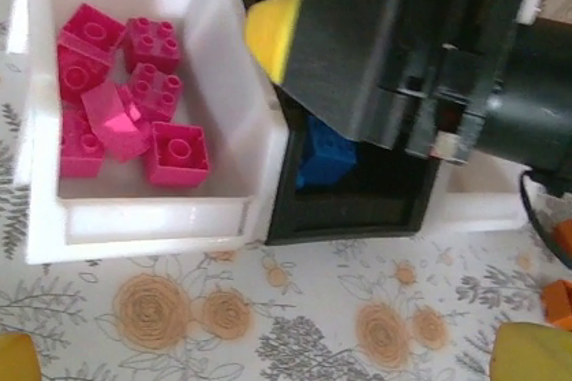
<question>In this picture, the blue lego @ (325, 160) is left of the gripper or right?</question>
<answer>Right</answer>
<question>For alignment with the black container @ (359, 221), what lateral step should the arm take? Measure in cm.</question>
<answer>Right by 6 cm</answer>
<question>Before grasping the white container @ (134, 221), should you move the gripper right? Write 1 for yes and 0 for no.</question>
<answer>0</answer>
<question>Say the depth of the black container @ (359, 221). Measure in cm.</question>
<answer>32 cm</answer>
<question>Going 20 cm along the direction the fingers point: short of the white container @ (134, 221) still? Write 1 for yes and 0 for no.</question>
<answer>0</answer>
